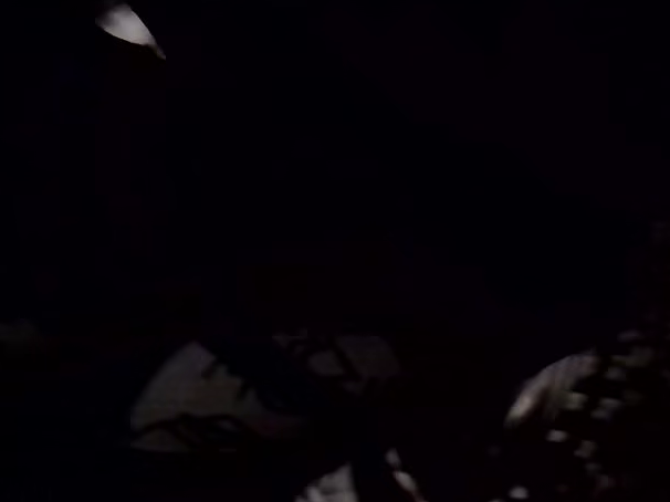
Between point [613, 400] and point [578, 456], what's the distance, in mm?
10
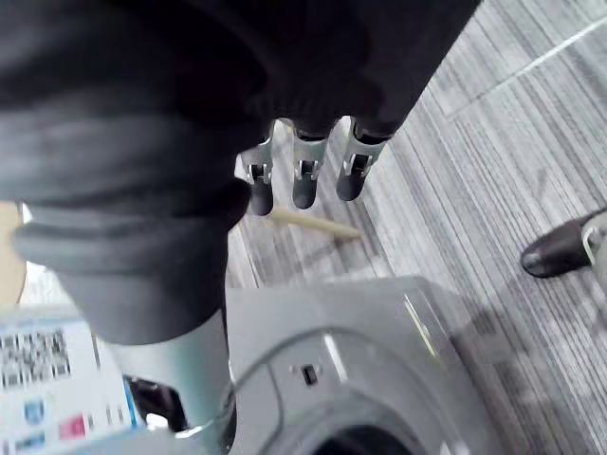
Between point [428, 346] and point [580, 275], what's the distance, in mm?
261
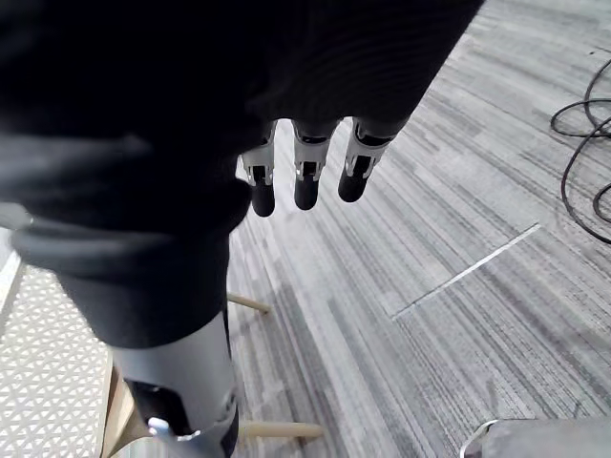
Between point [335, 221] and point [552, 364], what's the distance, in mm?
550
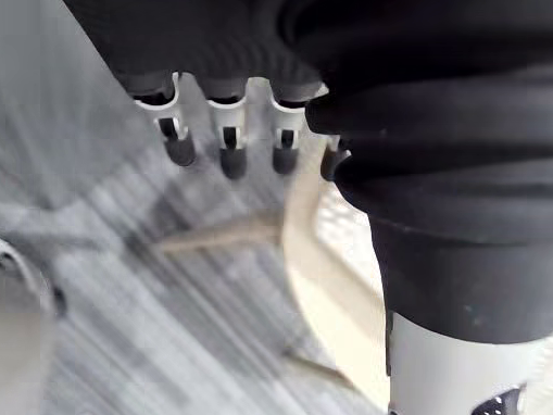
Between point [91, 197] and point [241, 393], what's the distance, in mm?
451
